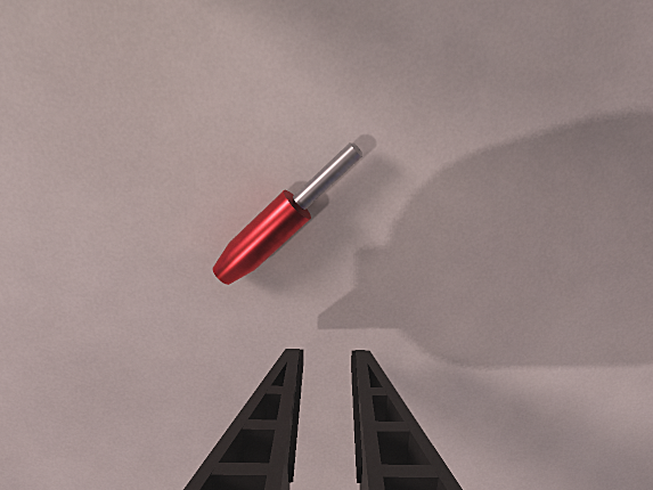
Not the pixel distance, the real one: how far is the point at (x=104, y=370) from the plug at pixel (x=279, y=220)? 6.5 centimetres
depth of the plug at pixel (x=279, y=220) 10.9 centimetres
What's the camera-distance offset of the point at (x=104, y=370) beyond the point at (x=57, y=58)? 3.0 centimetres
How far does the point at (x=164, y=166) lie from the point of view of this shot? 11.2 centimetres
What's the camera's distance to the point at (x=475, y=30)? 10.3 centimetres
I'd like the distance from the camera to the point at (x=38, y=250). 11.9 centimetres
